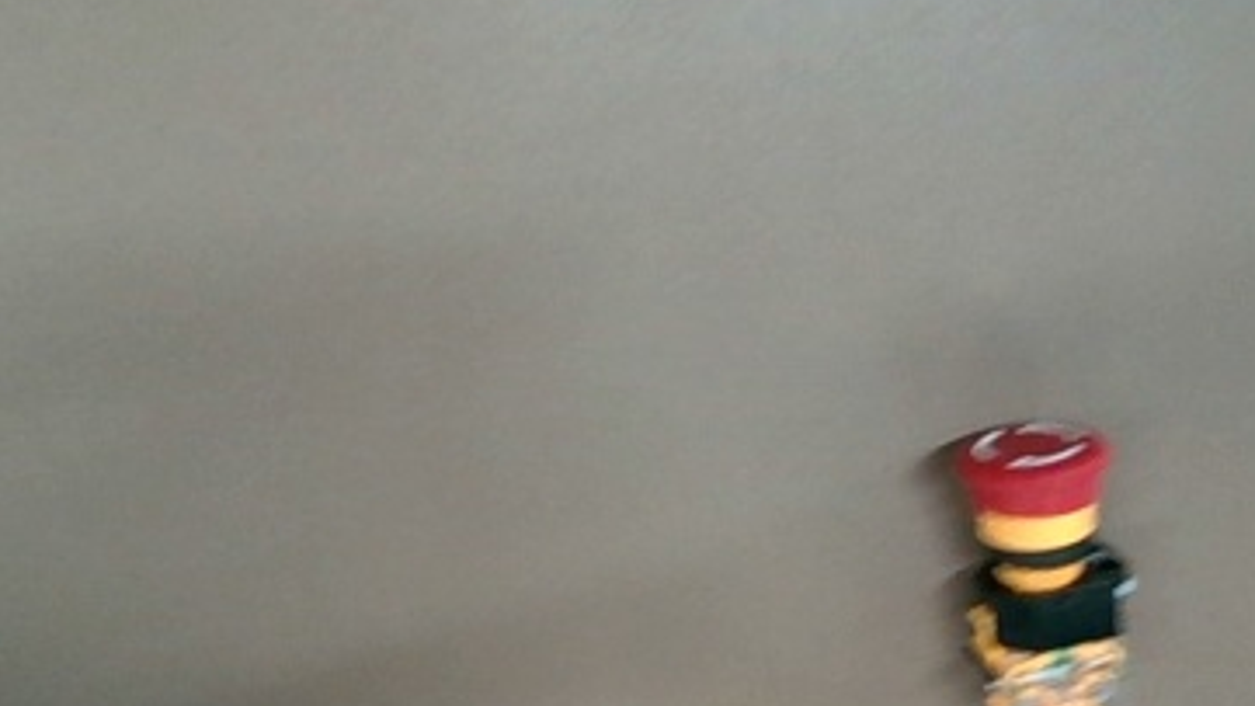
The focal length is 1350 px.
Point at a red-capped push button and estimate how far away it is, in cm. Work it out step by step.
Pixel: (1037, 471)
Edge pixels: (957, 469), (1107, 469)
Size in pixels = 1107 − 957 = 150 px
Real size ≈ 3.7 cm
Distance = focal length × real size / size in pixels = 1350 × 3.7 / 150 = 33.3 cm
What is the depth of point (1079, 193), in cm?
35.2
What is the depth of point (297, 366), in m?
0.332
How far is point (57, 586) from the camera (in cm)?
33.6
